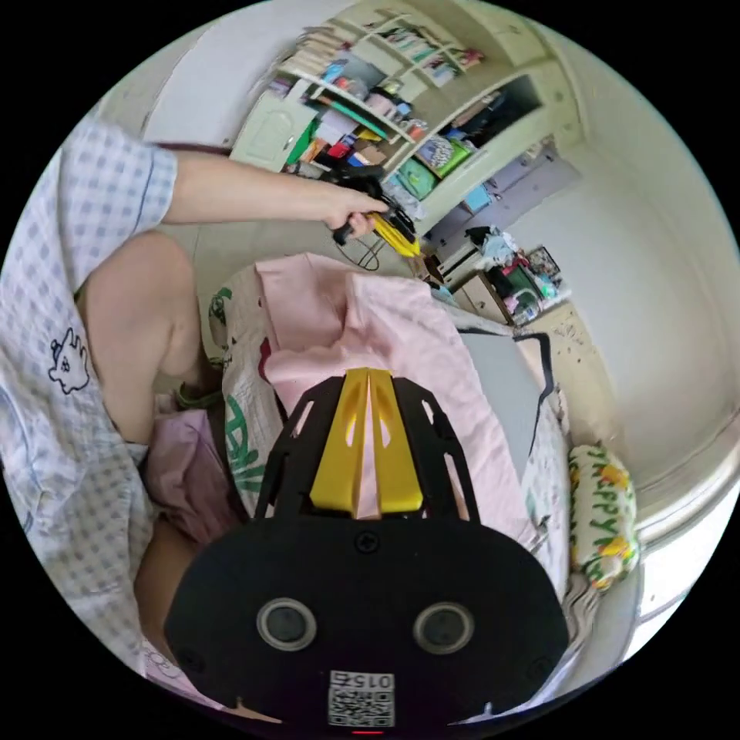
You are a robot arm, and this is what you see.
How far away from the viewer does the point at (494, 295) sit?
Maybe 178 centimeters.
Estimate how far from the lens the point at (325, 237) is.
Depth: 153 centimeters.
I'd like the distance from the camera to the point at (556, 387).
That's 151 centimeters.
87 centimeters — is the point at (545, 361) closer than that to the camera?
no
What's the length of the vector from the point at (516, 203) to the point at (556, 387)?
That's roughly 222 centimeters.
